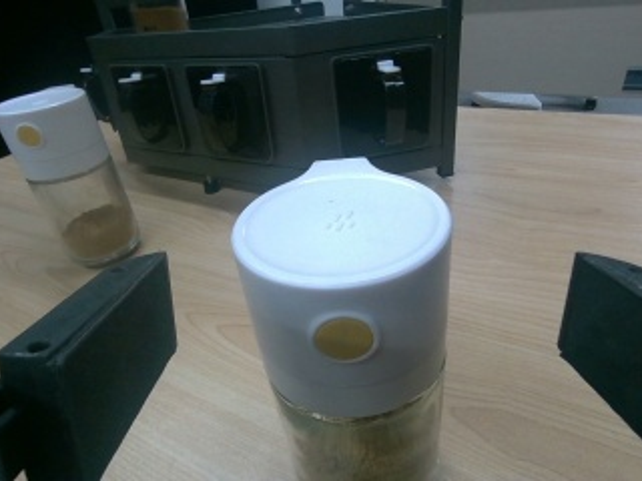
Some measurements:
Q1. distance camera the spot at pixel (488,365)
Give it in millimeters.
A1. approximately 230 millimeters

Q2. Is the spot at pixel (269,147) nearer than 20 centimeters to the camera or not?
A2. no

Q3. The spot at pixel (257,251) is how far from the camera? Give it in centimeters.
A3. approximately 11.0 centimeters

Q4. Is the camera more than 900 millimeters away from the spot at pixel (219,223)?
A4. no

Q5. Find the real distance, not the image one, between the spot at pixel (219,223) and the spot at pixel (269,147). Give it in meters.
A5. approximately 0.085 meters

